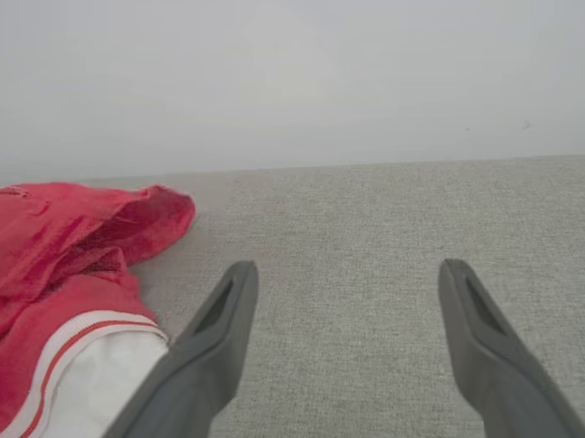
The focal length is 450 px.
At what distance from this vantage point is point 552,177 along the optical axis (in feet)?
1.088

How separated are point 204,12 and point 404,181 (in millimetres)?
302

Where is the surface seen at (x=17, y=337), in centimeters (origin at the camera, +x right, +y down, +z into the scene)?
(-12.8, 5.5, 22.4)

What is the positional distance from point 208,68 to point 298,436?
0.437m

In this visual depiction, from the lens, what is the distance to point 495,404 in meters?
0.073

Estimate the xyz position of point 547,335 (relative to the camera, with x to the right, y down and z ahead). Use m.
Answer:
(0.129, 0.060, 0.218)

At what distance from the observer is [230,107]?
21.92 inches

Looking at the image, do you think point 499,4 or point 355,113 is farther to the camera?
point 355,113

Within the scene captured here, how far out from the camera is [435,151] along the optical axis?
54.3 centimetres

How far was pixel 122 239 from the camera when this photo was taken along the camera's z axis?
1.010ft

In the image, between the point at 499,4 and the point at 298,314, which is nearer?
the point at 298,314

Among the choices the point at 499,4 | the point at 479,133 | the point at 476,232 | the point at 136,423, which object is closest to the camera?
the point at 136,423

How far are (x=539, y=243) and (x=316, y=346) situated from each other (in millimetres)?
156

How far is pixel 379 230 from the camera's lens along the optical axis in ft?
1.002

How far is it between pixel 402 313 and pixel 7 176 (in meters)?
0.653

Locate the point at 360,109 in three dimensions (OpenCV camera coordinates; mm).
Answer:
(82, -132, 529)

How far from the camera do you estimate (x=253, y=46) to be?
0.505 meters

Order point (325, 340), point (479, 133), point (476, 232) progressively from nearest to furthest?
1. point (325, 340)
2. point (476, 232)
3. point (479, 133)

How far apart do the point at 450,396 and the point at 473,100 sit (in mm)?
392

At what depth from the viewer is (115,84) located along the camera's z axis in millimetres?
562

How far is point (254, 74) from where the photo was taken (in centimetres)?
52.6

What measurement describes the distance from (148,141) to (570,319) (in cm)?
53.2

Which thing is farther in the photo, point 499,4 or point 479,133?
point 479,133
